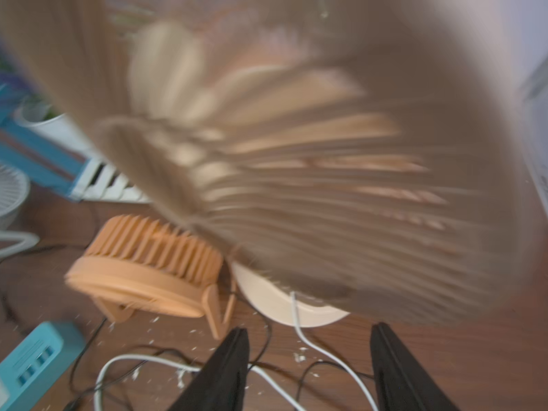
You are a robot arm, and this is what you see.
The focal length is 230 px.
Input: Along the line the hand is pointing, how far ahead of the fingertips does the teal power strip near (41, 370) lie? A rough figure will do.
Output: 10 centimeters in the pointing direction.
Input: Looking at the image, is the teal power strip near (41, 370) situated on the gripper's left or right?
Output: Left, that's it.
